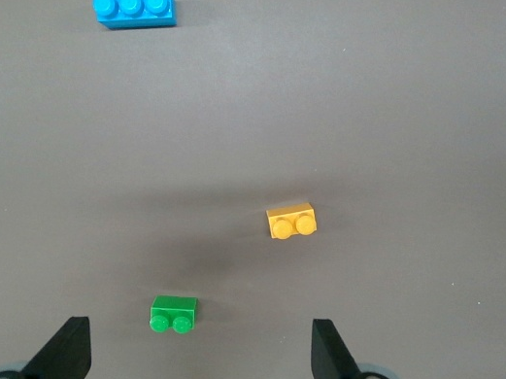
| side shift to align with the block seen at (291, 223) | Right: 9.8 centimeters. |
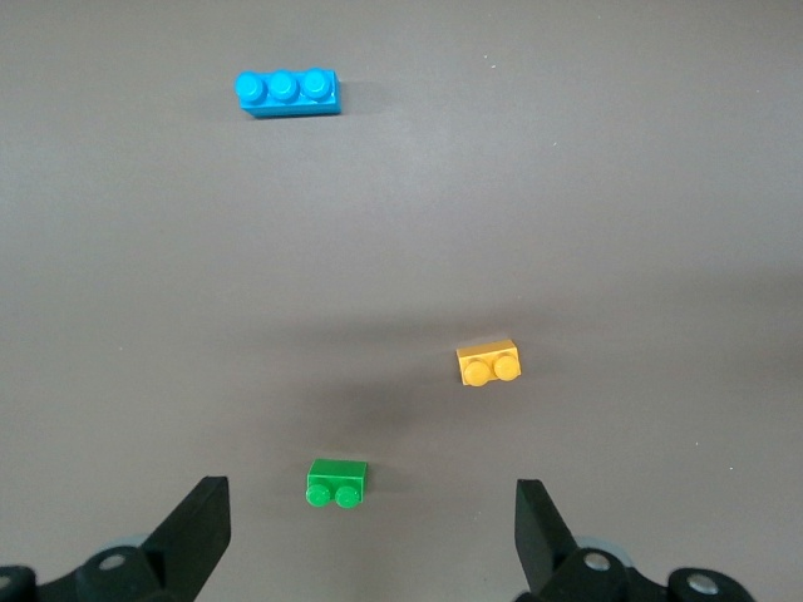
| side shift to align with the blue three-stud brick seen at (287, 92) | Left: 10.3 centimeters. |
